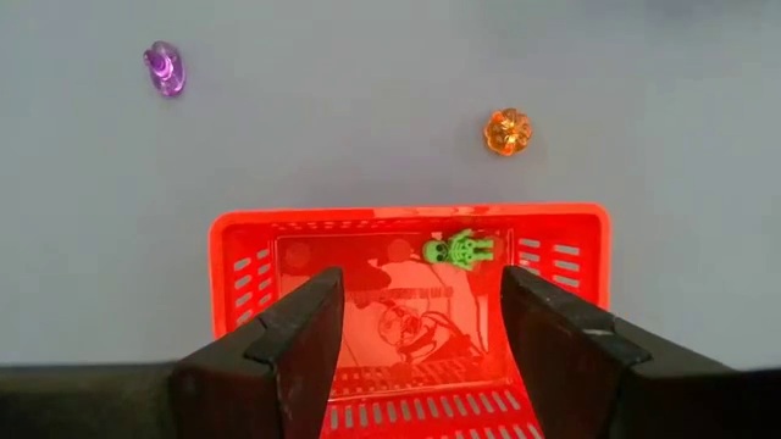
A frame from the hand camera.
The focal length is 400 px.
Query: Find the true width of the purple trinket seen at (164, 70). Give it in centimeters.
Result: about 1.5 centimeters
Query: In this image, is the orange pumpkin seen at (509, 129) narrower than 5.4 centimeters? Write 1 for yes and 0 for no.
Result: 1
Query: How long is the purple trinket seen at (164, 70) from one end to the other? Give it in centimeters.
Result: about 2.5 centimeters
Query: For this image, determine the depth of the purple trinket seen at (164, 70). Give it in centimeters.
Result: about 17.8 centimeters
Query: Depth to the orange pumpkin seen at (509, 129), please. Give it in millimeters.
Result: about 202 millimeters
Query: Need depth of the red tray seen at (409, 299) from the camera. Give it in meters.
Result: about 0.204 meters
